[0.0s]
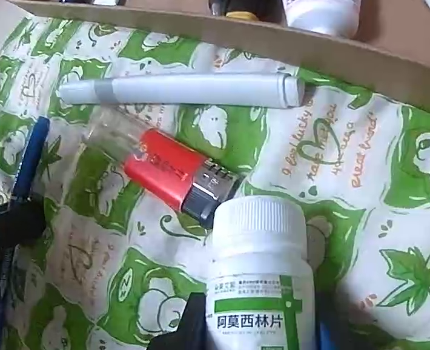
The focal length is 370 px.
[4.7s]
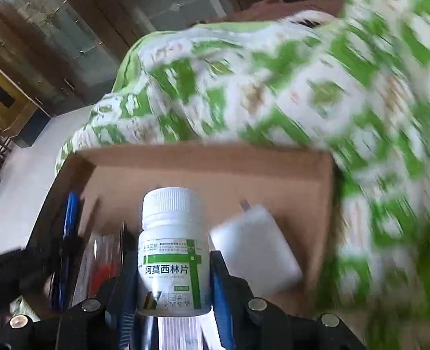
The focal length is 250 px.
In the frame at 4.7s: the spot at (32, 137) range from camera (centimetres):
205
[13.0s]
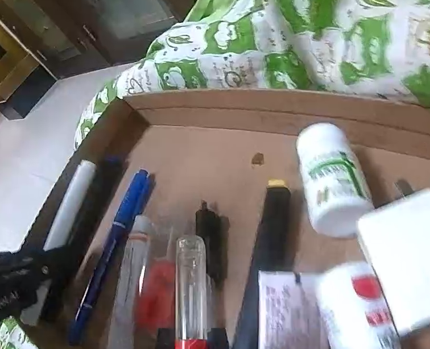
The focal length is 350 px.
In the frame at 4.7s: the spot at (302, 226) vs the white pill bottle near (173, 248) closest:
white pill bottle near (173, 248)
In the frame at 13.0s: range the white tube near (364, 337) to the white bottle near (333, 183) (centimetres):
7
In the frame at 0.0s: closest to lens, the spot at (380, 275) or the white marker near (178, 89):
spot at (380, 275)
